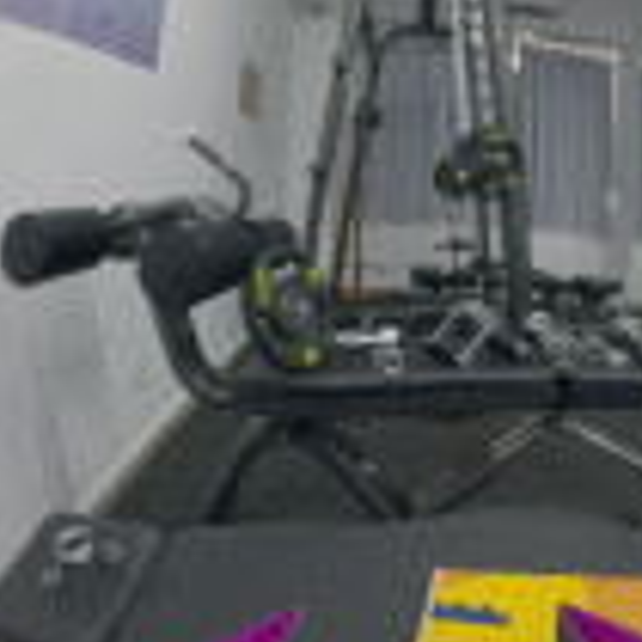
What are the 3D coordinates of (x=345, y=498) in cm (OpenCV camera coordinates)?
(7.0, 58.5, 172.0)

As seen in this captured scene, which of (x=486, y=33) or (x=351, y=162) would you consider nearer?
(x=486, y=33)

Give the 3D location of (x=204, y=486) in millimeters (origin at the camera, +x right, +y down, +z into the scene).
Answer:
(-421, 550, 1775)

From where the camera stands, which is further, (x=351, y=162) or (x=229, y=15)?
(x=351, y=162)

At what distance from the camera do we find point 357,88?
13.992 ft

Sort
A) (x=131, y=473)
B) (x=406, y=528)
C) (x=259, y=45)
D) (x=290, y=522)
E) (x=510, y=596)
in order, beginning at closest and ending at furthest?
(x=510, y=596) → (x=406, y=528) → (x=290, y=522) → (x=131, y=473) → (x=259, y=45)

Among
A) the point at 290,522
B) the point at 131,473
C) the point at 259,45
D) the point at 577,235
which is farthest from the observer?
the point at 577,235

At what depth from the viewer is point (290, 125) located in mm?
4243

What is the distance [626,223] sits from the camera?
4.604m

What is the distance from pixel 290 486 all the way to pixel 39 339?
3.263ft

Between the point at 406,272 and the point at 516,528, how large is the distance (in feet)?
14.918

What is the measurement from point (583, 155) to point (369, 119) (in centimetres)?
230.9

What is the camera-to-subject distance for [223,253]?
35.80 inches

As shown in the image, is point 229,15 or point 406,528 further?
point 229,15

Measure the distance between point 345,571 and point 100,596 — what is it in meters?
0.304

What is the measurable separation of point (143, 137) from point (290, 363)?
4.201ft

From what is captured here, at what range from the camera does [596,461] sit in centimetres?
183.2

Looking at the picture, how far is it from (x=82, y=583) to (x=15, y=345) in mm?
870

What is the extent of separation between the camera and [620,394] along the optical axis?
3.282 feet

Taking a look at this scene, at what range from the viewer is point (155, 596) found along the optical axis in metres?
0.542

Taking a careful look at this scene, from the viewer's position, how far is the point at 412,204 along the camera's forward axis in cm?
490.6

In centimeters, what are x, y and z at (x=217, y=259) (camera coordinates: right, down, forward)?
(-17.5, -10.5, 88.2)

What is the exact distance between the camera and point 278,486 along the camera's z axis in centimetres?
182.4
